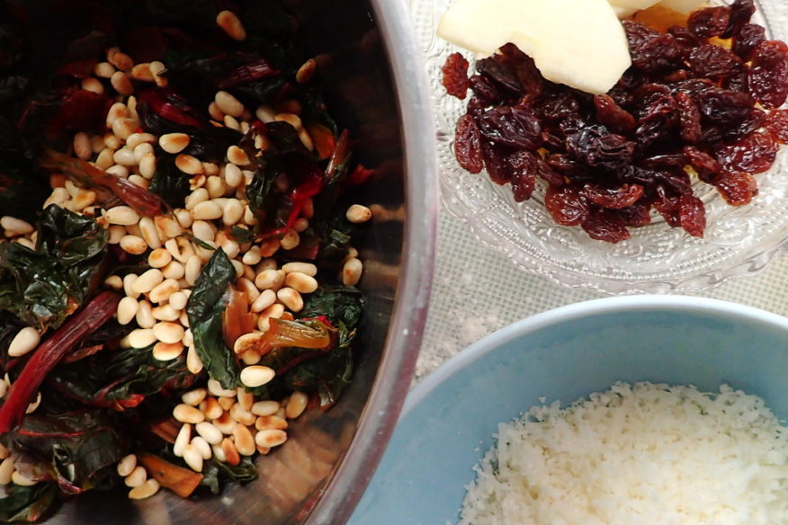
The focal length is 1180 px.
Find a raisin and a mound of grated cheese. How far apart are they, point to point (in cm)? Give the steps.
Raisin: at (600, 146), depth ≈ 27.4 cm
Mound of grated cheese: at (649, 463), depth ≈ 28.7 cm
Offset across the image ≈ 7.7 cm
Depth offset = 28.7 - 27.4 = 1.3 cm
Straight-line distance = sqrt(offset across the image^2 + depth offset^2) = sqrt(7.7^2 + 1.3^2) = 7.8 cm
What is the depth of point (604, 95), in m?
0.273
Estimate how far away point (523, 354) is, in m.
0.281
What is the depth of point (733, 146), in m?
0.282
